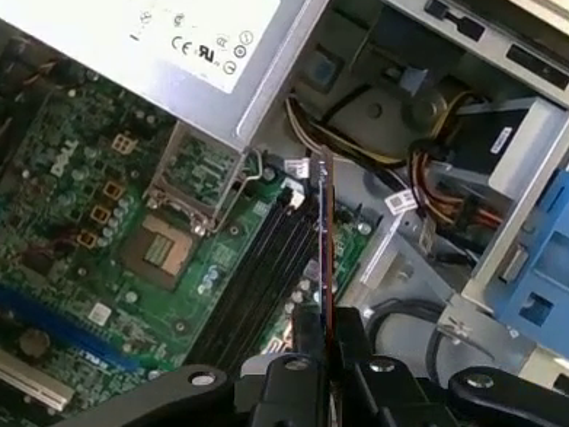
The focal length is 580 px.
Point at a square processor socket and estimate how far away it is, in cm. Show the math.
Pixel: (157, 252)
Endpoints: (128, 236), (185, 265)
Size in the image = sqrt((185 - 128)**2 + (265 - 236)**2) = 64 px
Physical size ~ 4.2 cm
Distance = focal length * physical size / size in the image = 580 * 4.2 / 64 = 38.1 cm
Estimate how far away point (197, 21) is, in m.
0.230
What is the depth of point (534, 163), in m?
0.230
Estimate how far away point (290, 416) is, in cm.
9.6
